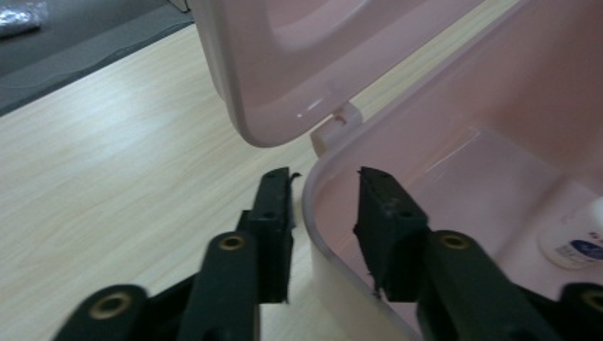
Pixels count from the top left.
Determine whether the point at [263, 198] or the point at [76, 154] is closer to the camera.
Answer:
The point at [263, 198].
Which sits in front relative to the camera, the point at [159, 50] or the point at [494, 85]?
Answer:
The point at [494, 85], by the look of it.
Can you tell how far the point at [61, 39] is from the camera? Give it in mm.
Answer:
Estimated at 1364 millimeters.
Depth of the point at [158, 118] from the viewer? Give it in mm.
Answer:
289 millimeters, roughly.
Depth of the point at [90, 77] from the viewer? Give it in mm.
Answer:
Maybe 323 millimeters.
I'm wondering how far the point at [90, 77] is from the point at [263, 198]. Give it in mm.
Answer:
They're about 335 millimeters apart.
